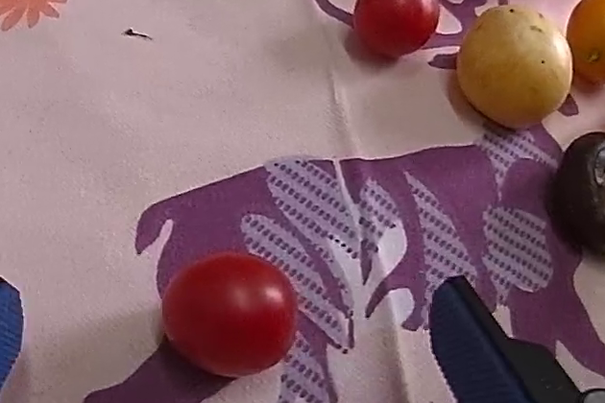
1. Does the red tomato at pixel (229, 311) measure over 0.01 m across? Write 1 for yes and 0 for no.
1
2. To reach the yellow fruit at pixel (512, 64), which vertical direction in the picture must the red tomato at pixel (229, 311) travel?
up
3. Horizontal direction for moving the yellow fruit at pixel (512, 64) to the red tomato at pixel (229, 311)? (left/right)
left
